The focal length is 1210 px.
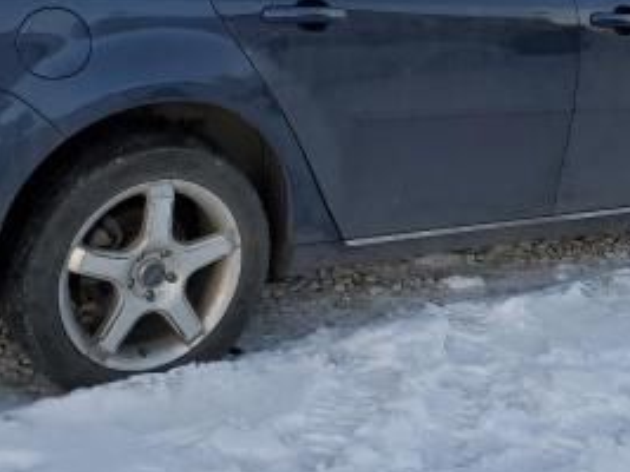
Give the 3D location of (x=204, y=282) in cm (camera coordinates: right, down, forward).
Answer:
(-31, 13, 341)

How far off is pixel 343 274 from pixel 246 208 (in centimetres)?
96

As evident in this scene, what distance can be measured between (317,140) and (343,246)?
0.37 meters

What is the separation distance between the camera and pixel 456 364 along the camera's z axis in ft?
11.6

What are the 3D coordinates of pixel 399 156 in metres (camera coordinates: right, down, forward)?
(0.25, -0.23, 3.52)

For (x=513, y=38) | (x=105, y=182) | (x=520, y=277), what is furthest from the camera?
(x=520, y=277)

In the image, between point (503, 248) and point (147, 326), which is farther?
point (503, 248)

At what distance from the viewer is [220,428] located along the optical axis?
10.2ft

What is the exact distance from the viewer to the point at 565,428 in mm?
3243

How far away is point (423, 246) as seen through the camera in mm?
3711

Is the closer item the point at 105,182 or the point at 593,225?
the point at 105,182

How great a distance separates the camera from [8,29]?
2833 mm

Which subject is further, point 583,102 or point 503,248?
point 503,248

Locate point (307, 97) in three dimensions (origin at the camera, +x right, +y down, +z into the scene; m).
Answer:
(-0.02, -0.38, 3.28)

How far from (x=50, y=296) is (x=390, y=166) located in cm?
105

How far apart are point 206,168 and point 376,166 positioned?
22.0 inches

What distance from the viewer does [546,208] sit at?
12.9 feet

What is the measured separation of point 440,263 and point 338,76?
1250 millimetres

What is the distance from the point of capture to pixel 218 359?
3.47m

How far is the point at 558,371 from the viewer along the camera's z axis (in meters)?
3.55

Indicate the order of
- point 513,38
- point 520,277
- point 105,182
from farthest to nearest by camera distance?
point 520,277 → point 513,38 → point 105,182

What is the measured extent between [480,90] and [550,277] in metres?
0.99

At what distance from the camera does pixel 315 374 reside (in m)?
3.42
